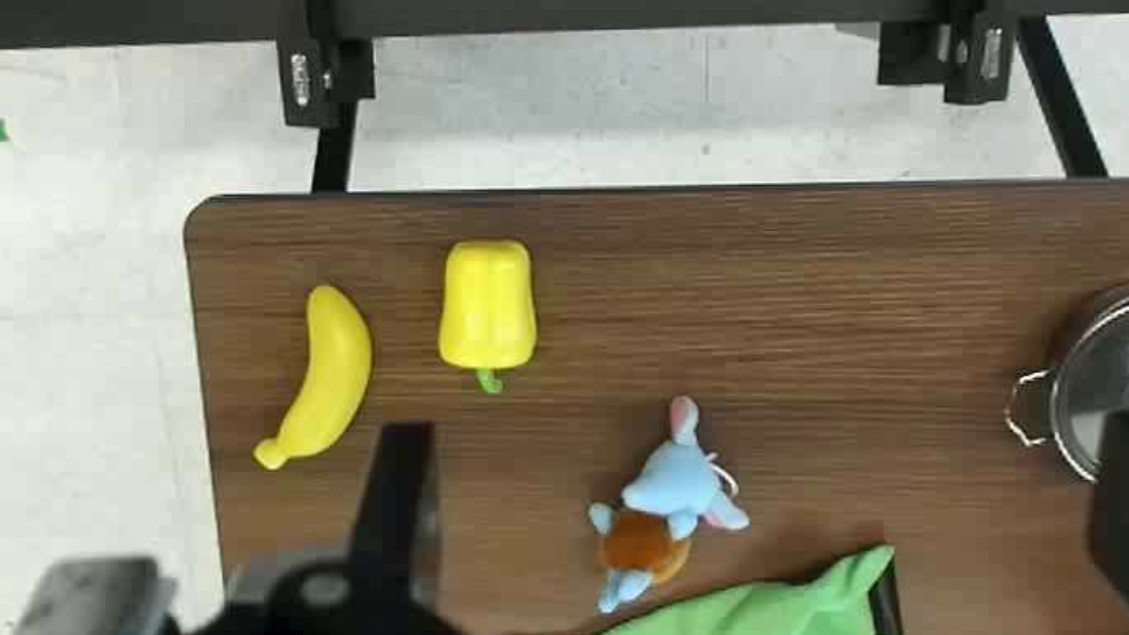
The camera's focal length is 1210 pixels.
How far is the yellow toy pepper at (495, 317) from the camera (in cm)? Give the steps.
Actual size: about 4.3 cm
Edges: (442, 317), (534, 317)
Size in pixels = 534 - 442 = 92 px
Distance from the camera = focal length * actual size / size in pixels = 1210 * 4.3 / 92 = 56.6 cm
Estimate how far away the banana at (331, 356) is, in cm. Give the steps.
Actual size: about 8.4 cm
Edges: (296, 456), (351, 302)
Size in pixels = sqrt((351 - 296)^2 + (456 - 302)^2) = 164 px
Distance from the camera = focal length * actual size / size in pixels = 1210 * 8.4 / 164 = 62.0 cm
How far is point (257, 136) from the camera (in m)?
1.304
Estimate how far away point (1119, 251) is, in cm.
58.7
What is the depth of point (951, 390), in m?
0.611
